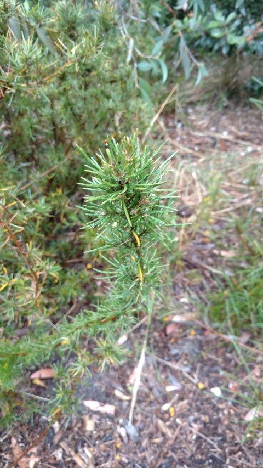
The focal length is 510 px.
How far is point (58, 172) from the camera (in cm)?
69.0
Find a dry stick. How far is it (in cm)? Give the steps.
Location: (139, 368)
Opposite edges: (129, 424), (152, 308)
Size in the image = sqrt((152 - 129)**2 + (424 - 308)**2) = 118 px
True size ~ 17.0 cm
Depth = focal length * true size / size in the image = 510 * 17.0 / 118 = 73.5 cm
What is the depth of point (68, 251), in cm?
75.5
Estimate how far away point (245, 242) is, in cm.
89.0
